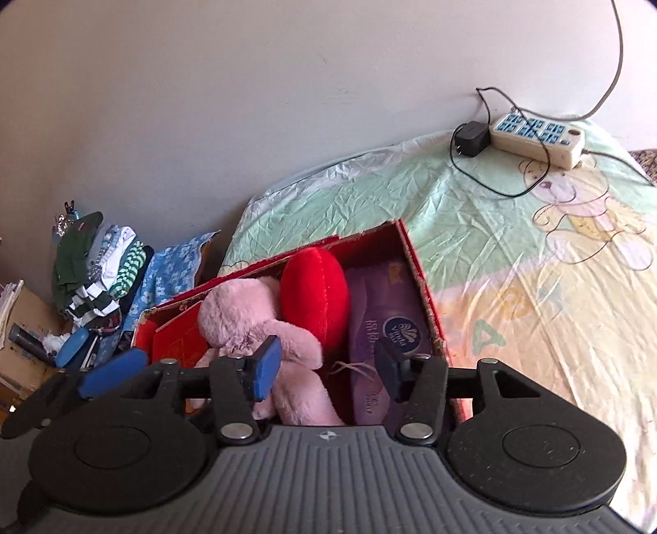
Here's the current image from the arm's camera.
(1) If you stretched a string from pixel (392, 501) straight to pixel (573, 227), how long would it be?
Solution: 39.4 cm
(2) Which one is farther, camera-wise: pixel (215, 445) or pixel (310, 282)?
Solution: Pixel (310, 282)
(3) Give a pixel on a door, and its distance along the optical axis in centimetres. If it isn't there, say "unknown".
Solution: unknown
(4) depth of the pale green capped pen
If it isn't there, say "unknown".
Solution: unknown
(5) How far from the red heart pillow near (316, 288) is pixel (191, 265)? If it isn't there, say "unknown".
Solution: 47.6 cm
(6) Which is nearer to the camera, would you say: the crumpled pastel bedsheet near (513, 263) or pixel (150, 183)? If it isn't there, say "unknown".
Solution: The crumpled pastel bedsheet near (513, 263)
